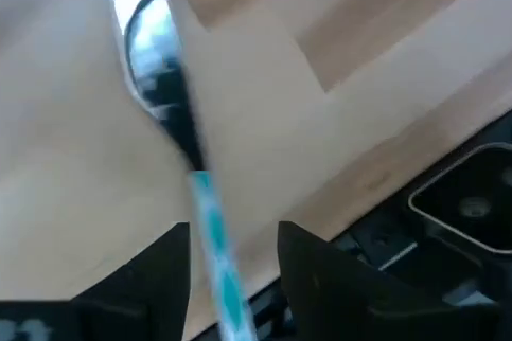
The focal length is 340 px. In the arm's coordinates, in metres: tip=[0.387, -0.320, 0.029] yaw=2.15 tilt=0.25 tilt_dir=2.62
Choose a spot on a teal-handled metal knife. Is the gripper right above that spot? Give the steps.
Teal-handled metal knife: at (213, 223)
Where the gripper would land: (223, 218)
Gap right in the image ~ -0.004 m
Gap up in the image ~ -0.002 m
Image right, in the arm's axes = (cos(yaw), sin(yaw)) = (cos(2.15), sin(2.15)) = (-0.547, 0.837)
Image up, in the arm's axes = (-sin(yaw), cos(yaw)) = (-0.837, -0.547)
Move = gap right * image right + gap up * image up = -0.004 * (-0.547, 0.837) + (-0.002) * (-0.837, -0.547) = (0.004, -0.002) m
Goal = tip + move = (0.387, -0.320) + (0.004, -0.002) = (0.391, -0.322) m
Length of the move = sqrt(0.004**2 + (-0.002)**2) = 0.004 m
Lined up (within 0.02 m)? 0.004 < 0.02, so yes
